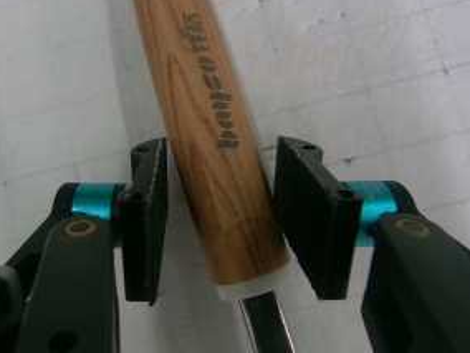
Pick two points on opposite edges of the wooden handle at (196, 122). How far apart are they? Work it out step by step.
Actual size ≈ 2.1 cm
Endpoints: (167, 132), (243, 109)
Size in pixels = √((243 − 167)² + (132 − 109)²) = 79 px
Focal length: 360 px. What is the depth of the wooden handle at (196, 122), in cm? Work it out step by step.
Distance from the camera = focal length × actual size ÷ size in pixels = 360 × 2.1 ÷ 79 = 9.6 cm
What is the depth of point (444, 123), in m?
0.105
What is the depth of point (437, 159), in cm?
10.4
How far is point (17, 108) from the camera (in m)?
0.117
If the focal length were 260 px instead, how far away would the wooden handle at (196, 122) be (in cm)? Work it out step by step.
Distance from the camera = focal length × actual size ÷ size in pixels = 260 × 2.1 ÷ 79 = 6.9 cm
